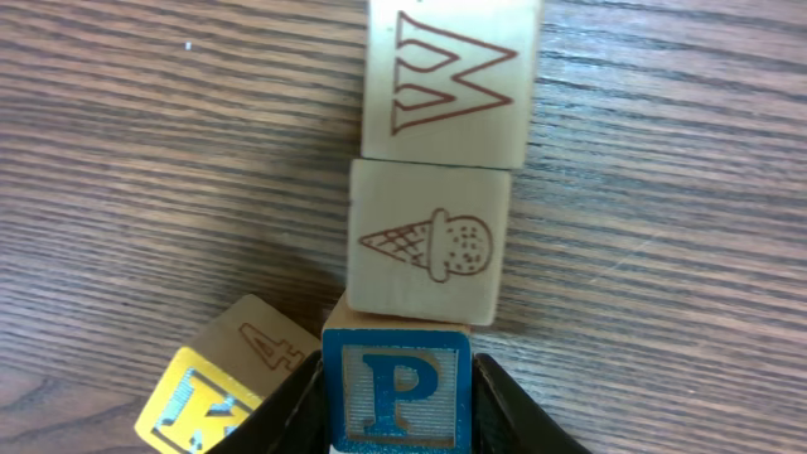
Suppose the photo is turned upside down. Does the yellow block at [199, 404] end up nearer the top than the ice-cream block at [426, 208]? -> Yes.
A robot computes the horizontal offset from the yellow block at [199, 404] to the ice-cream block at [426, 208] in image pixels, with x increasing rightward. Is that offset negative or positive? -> Positive.
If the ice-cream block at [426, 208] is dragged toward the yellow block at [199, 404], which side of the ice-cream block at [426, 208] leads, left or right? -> Left.
